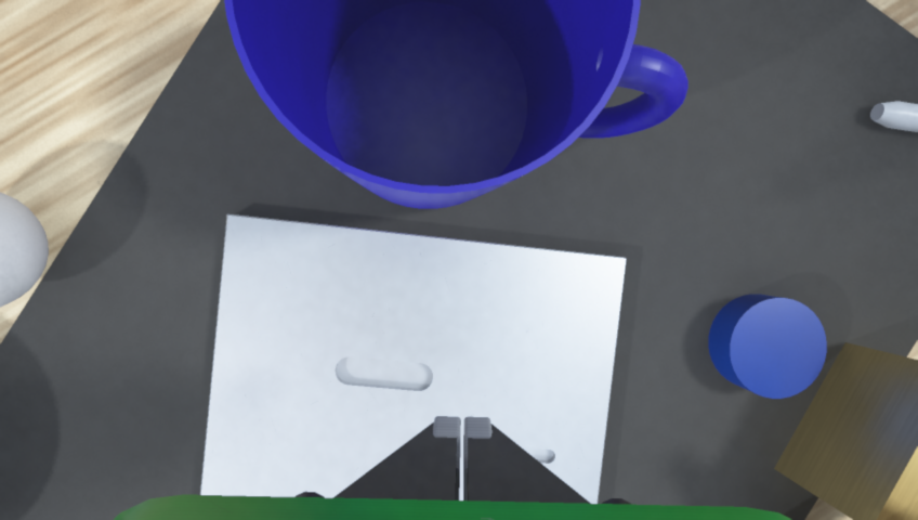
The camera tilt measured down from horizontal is 85°.
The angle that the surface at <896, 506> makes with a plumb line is 90°.
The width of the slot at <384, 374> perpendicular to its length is 11 mm.
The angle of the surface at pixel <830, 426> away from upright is 0°.
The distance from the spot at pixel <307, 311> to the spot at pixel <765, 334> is 175 mm.
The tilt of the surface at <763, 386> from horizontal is 0°.
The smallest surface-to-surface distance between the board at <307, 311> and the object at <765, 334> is 41 mm.
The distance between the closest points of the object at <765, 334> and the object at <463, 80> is 87 mm.
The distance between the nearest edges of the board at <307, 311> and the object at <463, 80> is 10 mm.
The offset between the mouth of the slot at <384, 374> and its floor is 4 mm.
